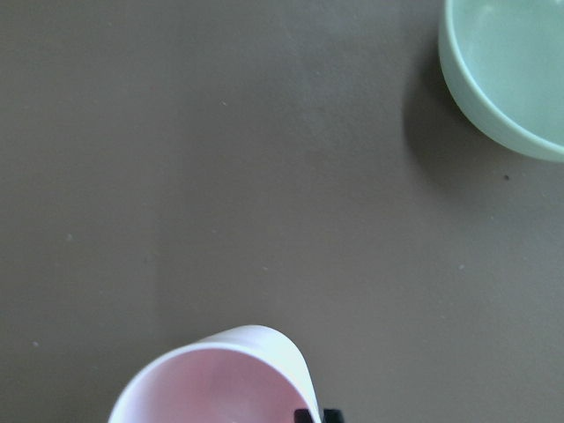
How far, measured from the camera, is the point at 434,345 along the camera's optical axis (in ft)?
0.73

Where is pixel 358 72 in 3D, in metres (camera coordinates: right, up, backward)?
(0.045, 0.082, -0.244)

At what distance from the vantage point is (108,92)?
0.805 feet

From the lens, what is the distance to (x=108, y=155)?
0.789 ft

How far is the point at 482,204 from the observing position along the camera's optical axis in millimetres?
233

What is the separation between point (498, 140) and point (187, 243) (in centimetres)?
17.5

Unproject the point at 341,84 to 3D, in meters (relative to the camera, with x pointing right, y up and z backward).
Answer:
(0.035, 0.075, -0.243)

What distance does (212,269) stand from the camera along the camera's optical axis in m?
0.23

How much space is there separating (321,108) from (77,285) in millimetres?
174

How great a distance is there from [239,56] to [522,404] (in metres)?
0.25

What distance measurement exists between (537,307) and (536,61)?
13.9 cm

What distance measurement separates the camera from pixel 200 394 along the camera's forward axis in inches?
8.52

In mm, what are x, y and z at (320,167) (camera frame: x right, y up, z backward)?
(22, 25, -237)

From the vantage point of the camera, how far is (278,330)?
0.23 metres

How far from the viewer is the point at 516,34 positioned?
23.2 cm

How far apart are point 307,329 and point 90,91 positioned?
0.19 meters

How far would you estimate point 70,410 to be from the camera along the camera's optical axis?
0.22m

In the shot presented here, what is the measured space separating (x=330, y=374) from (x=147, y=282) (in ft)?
0.37
